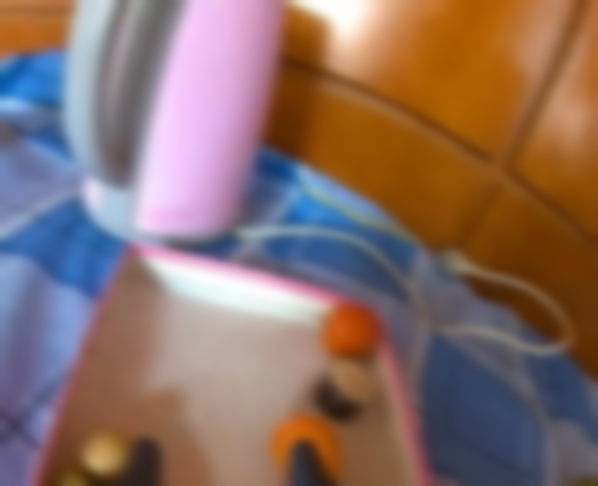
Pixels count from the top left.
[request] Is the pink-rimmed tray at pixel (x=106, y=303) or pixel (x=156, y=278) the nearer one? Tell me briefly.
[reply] That's the pink-rimmed tray at pixel (x=106, y=303).
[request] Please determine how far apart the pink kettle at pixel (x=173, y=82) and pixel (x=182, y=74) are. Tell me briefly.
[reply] Looks like 0.8 centimeters.
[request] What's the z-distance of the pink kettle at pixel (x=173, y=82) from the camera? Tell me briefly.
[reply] Around 24.9 centimeters.
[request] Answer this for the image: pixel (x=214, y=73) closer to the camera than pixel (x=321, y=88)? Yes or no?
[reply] yes
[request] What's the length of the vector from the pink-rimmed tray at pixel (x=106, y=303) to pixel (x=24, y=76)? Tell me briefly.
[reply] That's roughly 48.5 centimeters.
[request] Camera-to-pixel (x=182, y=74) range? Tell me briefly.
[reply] About 24.8 centimeters.
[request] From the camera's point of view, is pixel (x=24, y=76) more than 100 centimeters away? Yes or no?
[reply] no
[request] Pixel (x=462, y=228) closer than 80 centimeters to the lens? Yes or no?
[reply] yes
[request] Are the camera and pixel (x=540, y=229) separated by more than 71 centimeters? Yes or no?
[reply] no
